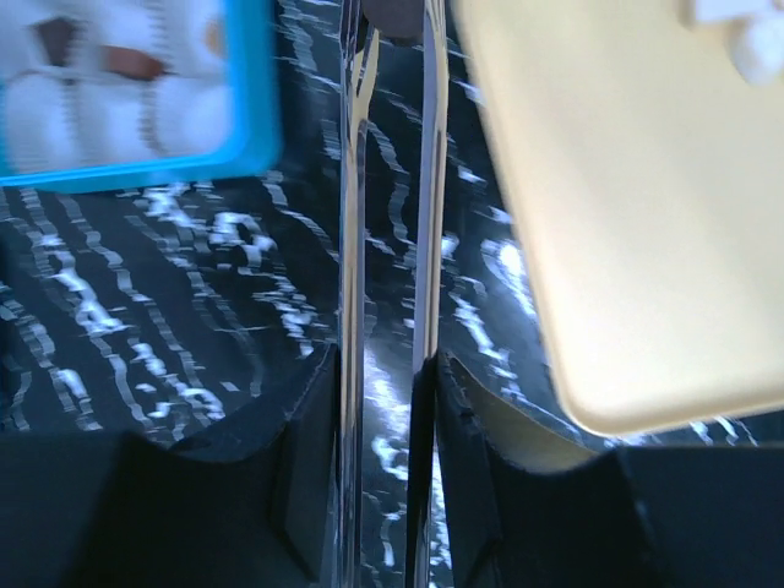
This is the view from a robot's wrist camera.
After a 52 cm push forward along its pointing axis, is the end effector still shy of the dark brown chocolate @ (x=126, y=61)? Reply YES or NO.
NO.
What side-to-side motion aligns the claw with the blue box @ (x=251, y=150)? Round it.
Left 8 cm.
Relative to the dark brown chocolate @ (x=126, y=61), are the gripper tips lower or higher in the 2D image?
Lower.
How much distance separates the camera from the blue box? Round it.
~29 cm.
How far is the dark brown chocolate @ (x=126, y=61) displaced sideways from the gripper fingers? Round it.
Left 17 cm.
